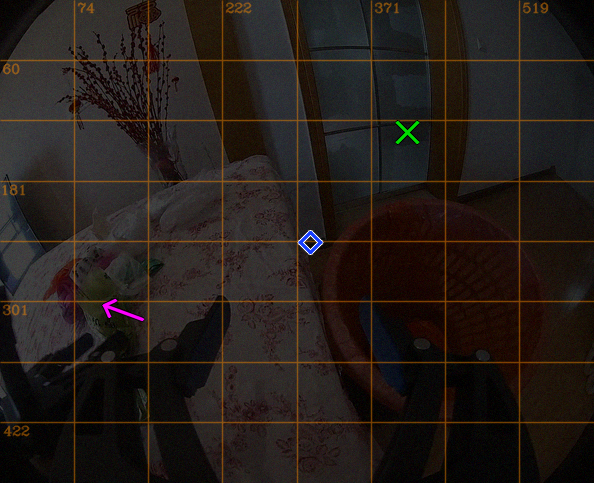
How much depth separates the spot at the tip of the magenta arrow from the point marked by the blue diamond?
1.106m
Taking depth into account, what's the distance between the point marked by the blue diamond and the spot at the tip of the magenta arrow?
1.151m
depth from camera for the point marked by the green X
1.274m
